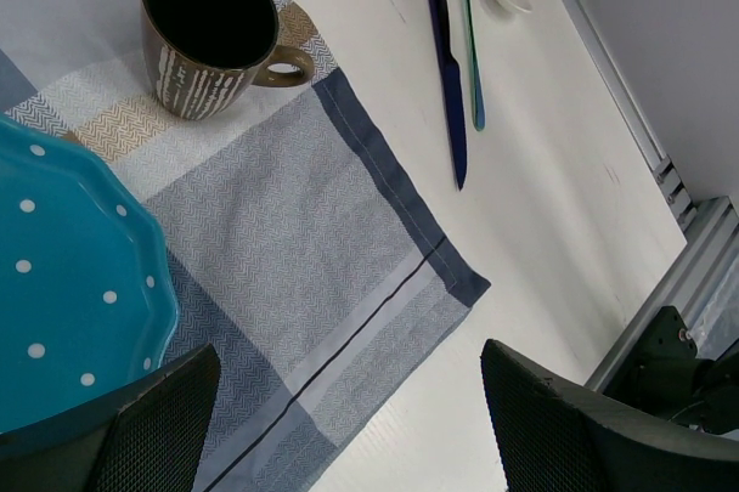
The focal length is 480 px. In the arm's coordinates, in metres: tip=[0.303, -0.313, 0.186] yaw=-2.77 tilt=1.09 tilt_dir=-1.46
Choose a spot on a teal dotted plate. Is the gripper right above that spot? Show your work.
Teal dotted plate: pixel (71, 303)
Going straight down, the gripper lands at: (233, 358)
Offset right in the image ~ -0.090 m
Offset up in the image ~ 0.030 m
Image right, in the arm's axes = (cos(yaw), sin(yaw)) = (cos(-2.77), sin(-2.77)) = (-0.932, -0.363)
Image up, in the arm's axes = (-sin(yaw), cos(yaw)) = (0.363, -0.932)
Move = offset right * image right + offset up * image up = -0.090 * (-0.932, -0.363) + 0.030 * (0.363, -0.932) = (0.095, 0.005) m
Goal = tip + move = (0.303, -0.313) + (0.095, 0.005) = (0.398, -0.308) m
Length of the move = sqrt(0.095**2 + 0.005**2) = 0.095 m
Lined up (within 0.02 m)? 0.095 >= 0.02, so no
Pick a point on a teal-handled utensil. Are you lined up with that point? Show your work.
Teal-handled utensil: pixel (478, 103)
Going straight down, the gripper lands at: (233, 358)
Offset right in the image ~ 0.210 m
Offset up in the image ~ 0.226 m
Image right, in the arm's axes = (cos(yaw), sin(yaw)) = (cos(-2.77), sin(-2.77)) = (-0.932, -0.363)
Image up, in the arm's axes = (-sin(yaw), cos(yaw)) = (0.363, -0.932)
Move = offset right * image right + offset up * image up = 0.210 * (-0.932, -0.363) + 0.226 * (0.363, -0.932) = (-0.114, -0.287) m
Goal = tip + move = (0.303, -0.313) + (-0.114, -0.287) = (0.189, -0.600) m
Length of the move = sqrt((-0.114)**2 + (-0.287)**2) = 0.309 m
Lined up (within 0.02 m)? 0.309 >= 0.02, so no
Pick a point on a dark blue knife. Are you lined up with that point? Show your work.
Dark blue knife: pixel (460, 122)
Going straight down, the gripper lands at: (233, 358)
Offset right in the image ~ 0.189 m
Offset up in the image ~ 0.203 m
Image right, in the arm's axes = (cos(yaw), sin(yaw)) = (cos(-2.77), sin(-2.77)) = (-0.932, -0.363)
Image up, in the arm's axes = (-sin(yaw), cos(yaw)) = (0.363, -0.932)
Move = offset right * image right + offset up * image up = 0.189 * (-0.932, -0.363) + 0.203 * (0.363, -0.932) = (-0.102, -0.258) m
Goal = tip + move = (0.303, -0.313) + (-0.102, -0.258) = (0.201, -0.571) m
Length of the move = sqrt((-0.102)**2 + (-0.258)**2) = 0.277 m
Lined up (within 0.02 m)? 0.277 >= 0.02, so no
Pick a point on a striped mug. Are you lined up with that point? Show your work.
Striped mug: pixel (210, 49)
Going straight down, the gripper lands at: (233, 358)
Offset right in the image ~ -0.027 m
Offset up in the image ~ 0.185 m
Image right, in the arm's axes = (cos(yaw), sin(yaw)) = (cos(-2.77), sin(-2.77)) = (-0.932, -0.363)
Image up, in the arm's axes = (-sin(yaw), cos(yaw)) = (0.363, -0.932)
Move = offset right * image right + offset up * image up = -0.027 * (-0.932, -0.363) + 0.185 * (0.363, -0.932) = (0.092, -0.163) m
Goal = tip + move = (0.303, -0.313) + (0.092, -0.163) = (0.395, -0.476) m
Length of the move = sqrt(0.092**2 + (-0.163)**2) = 0.187 m
Lined up (within 0.02 m)? 0.187 >= 0.02, so no
